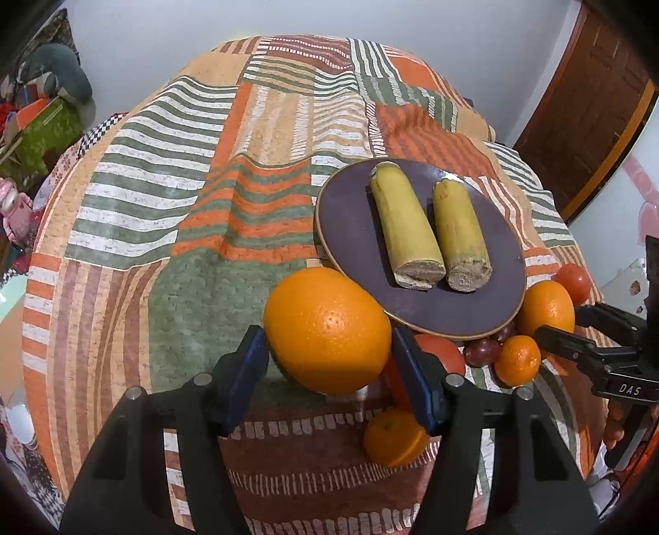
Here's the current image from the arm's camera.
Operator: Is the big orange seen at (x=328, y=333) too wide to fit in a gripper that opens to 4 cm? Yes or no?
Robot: yes
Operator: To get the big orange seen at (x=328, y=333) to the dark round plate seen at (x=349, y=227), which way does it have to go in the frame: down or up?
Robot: up
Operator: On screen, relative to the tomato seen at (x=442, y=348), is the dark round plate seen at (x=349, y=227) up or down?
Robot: up
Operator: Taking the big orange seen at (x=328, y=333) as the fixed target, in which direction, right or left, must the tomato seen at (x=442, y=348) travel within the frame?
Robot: left
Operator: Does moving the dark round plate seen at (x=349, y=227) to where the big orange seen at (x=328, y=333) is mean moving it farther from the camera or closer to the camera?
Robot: closer
